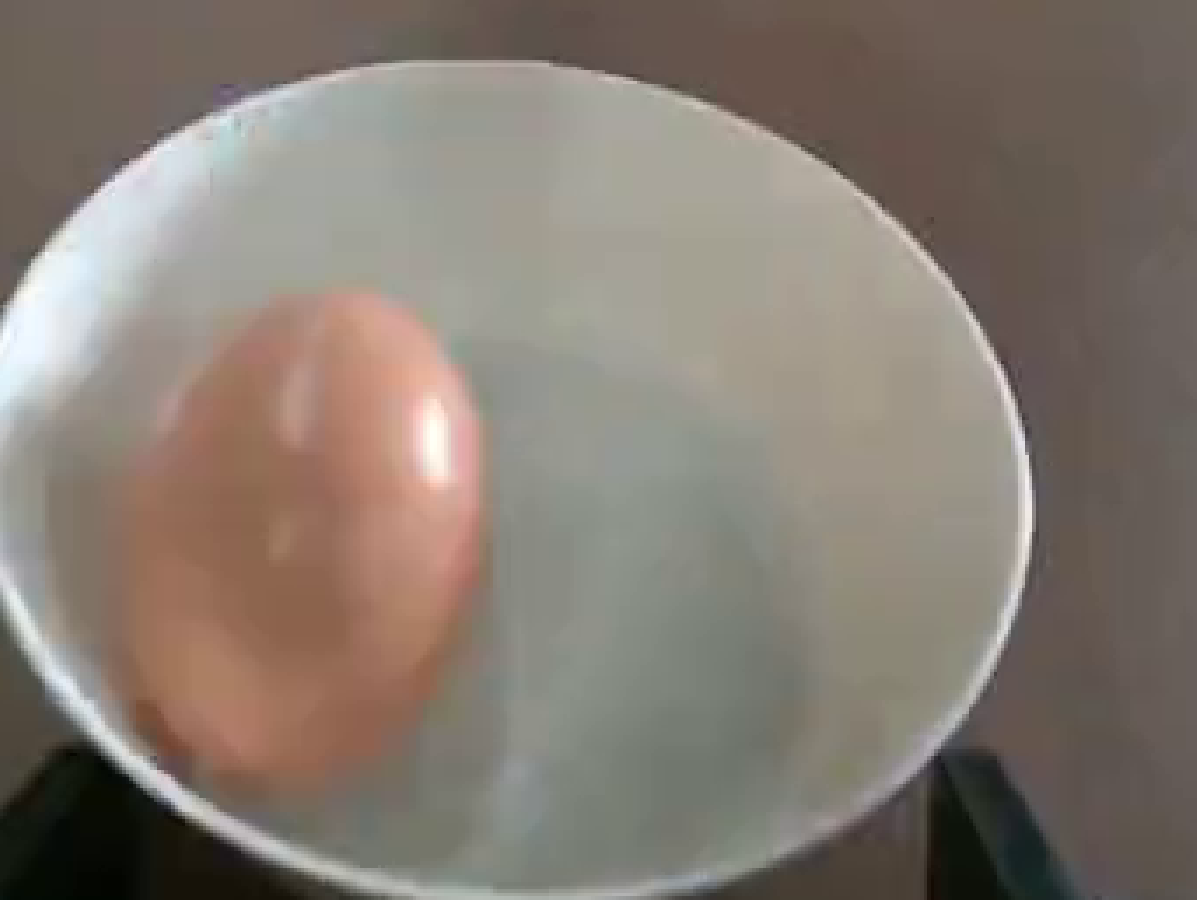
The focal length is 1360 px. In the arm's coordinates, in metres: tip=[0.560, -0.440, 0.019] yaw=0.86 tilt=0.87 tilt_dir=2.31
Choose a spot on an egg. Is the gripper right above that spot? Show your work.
Egg: at (302, 530)
Going straight down, the gripper lands at: (530, 816)
Offset right in the picture ≈ -0.028 m
Offset up in the picture ≈ 0.016 m
Picture right, in the arm's axes = (cos(yaw), sin(yaw)) = (cos(0.86), sin(0.86)) = (0.652, 0.758)
Picture up, in the arm's axes = (-sin(yaw), cos(yaw)) = (-0.758, 0.652)
Move = offset right · picture right + offset up · picture up = -0.028 · (0.652, 0.758) + 0.016 · (-0.758, 0.652) = (-0.030, -0.011) m
Target = tip + move = (0.560, -0.440) + (-0.030, -0.011) = (0.530, -0.451) m
Length of the move = √((-0.030)² + (-0.011)²) = 0.032 m
Lined up (within 0.02 m)? 0.032 ≥ 0.02, so no
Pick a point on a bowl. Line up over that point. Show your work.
Bowl: at (866, 348)
Going straight down, the gripper lands at: (530, 816)
Offset right in the picture ≈ 0.041 m
Offset up in the picture ≈ 0.055 m
Picture right, in the arm's axes = (cos(yaw), sin(yaw)) = (cos(0.86), sin(0.86)) = (0.652, 0.758)
Picture up, in the arm's axes = (-sin(yaw), cos(yaw)) = (-0.758, 0.652)
Move = offset right · picture right + offset up · picture up = 0.041 · (0.652, 0.758) + 0.055 · (-0.758, 0.652) = (-0.015, 0.067) m
Target = tip + move = (0.560, -0.440) + (-0.015, 0.067) = (0.545, -0.373) m
Length of the move = √((-0.015)² + 0.067²) = 0.069 m
Lined up before the move (within 0.02 m)? 0.069 ≥ 0.02, so no
